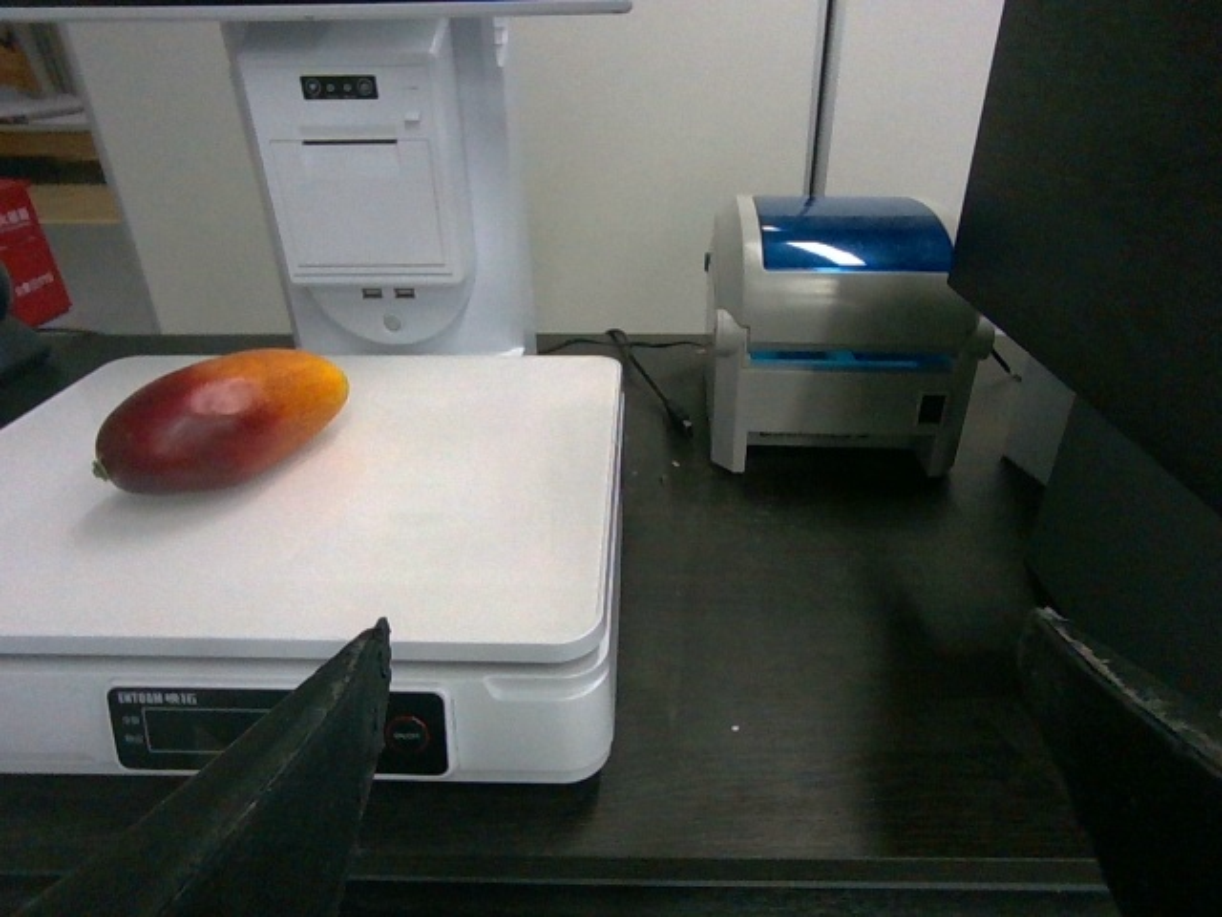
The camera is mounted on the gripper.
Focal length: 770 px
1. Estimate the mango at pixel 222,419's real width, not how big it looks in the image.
6.1 cm.
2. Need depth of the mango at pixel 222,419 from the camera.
35.3 cm.
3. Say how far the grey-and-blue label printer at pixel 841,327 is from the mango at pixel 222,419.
37.6 cm.
